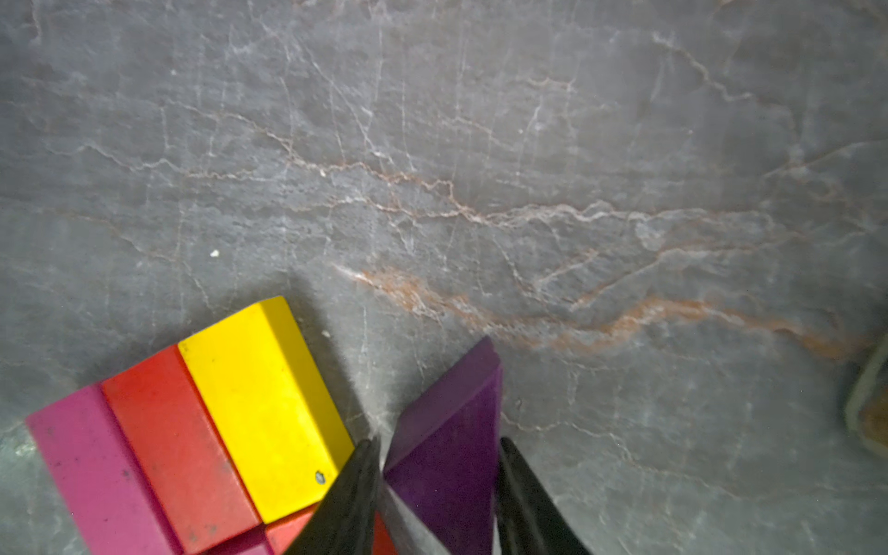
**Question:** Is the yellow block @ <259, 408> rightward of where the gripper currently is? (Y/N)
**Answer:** N

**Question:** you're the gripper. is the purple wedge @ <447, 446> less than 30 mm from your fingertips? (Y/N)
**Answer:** Y

